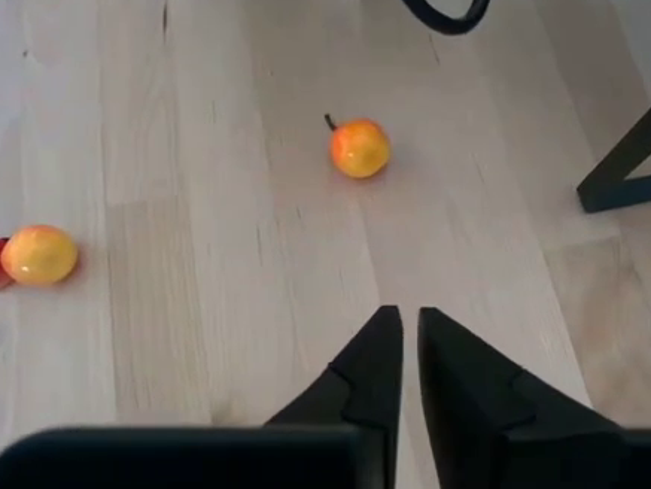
What depth does the camera see the spot at pixel (183, 21) at? approx. 31.9 centimetres
Which is at less depth: the spot at pixel (21, 257) or the spot at pixel (626, 155)? the spot at pixel (626, 155)
does the camera sit more than 40 centimetres from the spot at pixel (268, 109)
Reply YES or NO. NO
